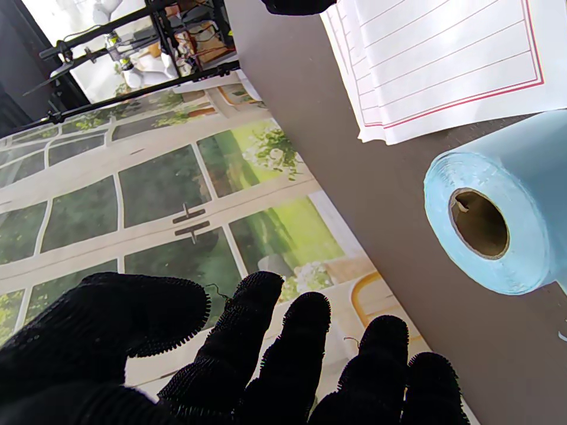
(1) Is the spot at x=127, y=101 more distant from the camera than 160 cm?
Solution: No.
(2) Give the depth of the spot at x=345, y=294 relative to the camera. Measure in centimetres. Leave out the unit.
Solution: 51.9
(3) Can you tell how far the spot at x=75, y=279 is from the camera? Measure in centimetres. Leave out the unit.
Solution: 57.3
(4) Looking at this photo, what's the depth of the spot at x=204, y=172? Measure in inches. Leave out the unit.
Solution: 29.3
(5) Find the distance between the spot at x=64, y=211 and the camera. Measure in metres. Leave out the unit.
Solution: 0.705
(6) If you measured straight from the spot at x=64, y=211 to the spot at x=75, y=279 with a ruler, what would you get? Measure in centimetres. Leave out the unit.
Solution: 21.9
